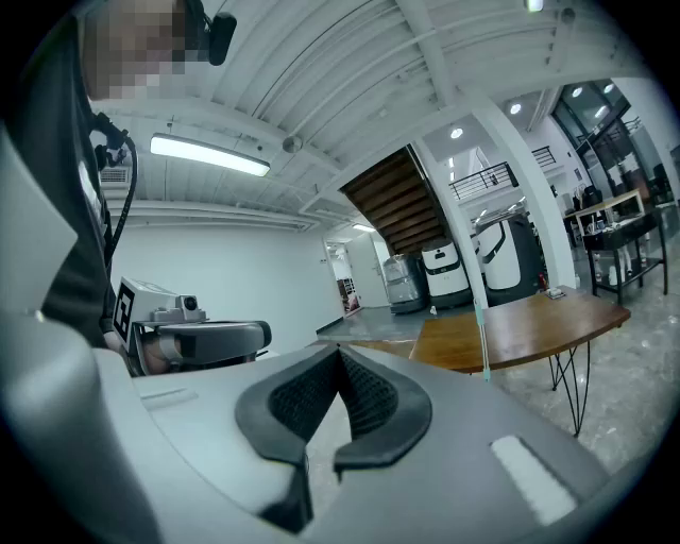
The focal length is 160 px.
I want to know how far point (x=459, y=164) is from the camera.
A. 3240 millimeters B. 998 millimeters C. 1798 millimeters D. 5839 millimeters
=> D.
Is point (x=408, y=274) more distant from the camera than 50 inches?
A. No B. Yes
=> B.
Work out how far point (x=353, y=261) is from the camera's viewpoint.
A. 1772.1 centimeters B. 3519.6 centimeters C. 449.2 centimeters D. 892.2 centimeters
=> C.
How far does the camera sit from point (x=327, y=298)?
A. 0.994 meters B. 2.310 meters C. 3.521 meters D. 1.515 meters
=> C.
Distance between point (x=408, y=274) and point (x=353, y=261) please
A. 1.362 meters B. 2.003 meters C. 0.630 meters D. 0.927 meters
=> B.
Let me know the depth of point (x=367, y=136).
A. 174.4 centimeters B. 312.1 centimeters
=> A.
